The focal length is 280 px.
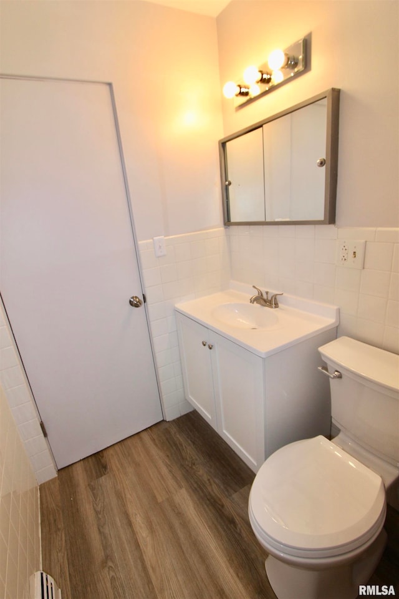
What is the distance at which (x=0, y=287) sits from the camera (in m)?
1.35

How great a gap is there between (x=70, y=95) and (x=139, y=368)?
1.51m

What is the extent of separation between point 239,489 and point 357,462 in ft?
2.22

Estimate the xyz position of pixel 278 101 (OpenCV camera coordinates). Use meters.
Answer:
(0.38, -0.95, 1.36)

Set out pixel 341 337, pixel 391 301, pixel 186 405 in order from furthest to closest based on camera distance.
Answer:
pixel 186 405 → pixel 341 337 → pixel 391 301

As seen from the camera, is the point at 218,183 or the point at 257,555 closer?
the point at 257,555

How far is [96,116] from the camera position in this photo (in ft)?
4.60

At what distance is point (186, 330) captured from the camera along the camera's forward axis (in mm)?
1747

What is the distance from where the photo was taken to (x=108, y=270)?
1.58 m

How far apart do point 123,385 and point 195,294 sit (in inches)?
29.4

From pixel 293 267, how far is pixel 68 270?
3.91 ft

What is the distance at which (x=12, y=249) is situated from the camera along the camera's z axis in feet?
4.39

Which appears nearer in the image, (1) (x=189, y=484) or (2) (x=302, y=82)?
(2) (x=302, y=82)

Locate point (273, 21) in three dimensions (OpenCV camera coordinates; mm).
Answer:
(338, -1270, 1292)

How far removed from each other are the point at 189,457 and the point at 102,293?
109 cm

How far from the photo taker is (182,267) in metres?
1.79

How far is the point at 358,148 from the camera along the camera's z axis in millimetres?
1117

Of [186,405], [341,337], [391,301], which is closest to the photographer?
[391,301]

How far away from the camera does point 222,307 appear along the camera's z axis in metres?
1.74

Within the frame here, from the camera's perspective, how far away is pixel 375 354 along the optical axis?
1.15 meters

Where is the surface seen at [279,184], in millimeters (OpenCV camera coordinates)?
(412, -592, 1453)

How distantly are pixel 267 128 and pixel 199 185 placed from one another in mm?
493

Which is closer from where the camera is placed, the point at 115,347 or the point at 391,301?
the point at 391,301
